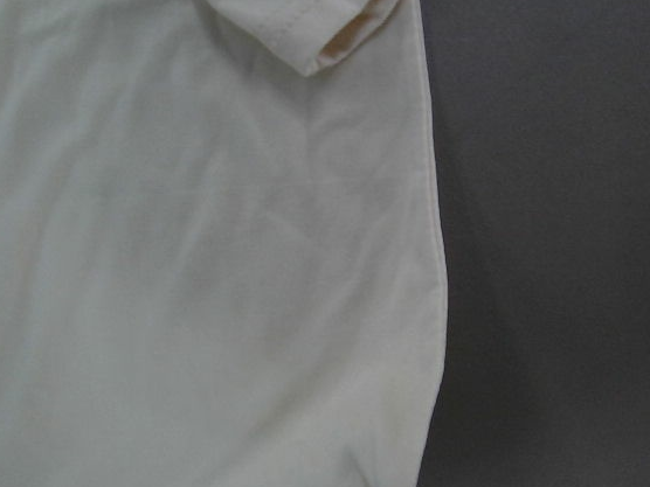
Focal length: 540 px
Q: the depth at point column 628, row 368 (centimetres)?
A: 17.5 centimetres
Q: Compute the depth of point column 276, row 69 in camera coordinates. Answer in centimetres.
A: 18.8 centimetres
Q: what depth is point column 548, row 171 at
Answer in centimetres.
A: 17.7 centimetres
Q: What's the distance to point column 208, row 435 from the camera position (centimetres)?
A: 19.6 centimetres
Q: Estimate how far from the lens point column 382, row 452 is. Answer in centimetres.
A: 17.3 centimetres
Q: Tell me the distance from the camera to point column 635, row 257. Answer in centimetres.
A: 17.4 centimetres
